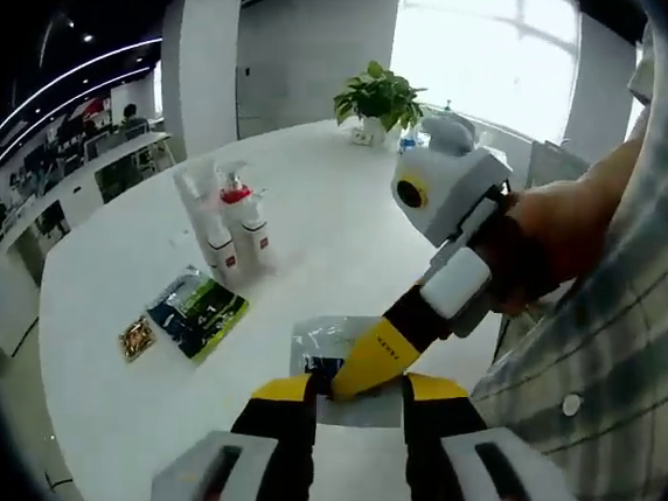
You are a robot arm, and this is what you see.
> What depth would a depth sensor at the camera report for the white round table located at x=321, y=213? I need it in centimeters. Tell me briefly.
Roughly 51.3 cm.
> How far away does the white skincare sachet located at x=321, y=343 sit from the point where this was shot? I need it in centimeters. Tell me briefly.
Maybe 12.2 cm.
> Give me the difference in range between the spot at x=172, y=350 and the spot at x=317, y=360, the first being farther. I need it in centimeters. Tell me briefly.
Looks like 13.7 cm.
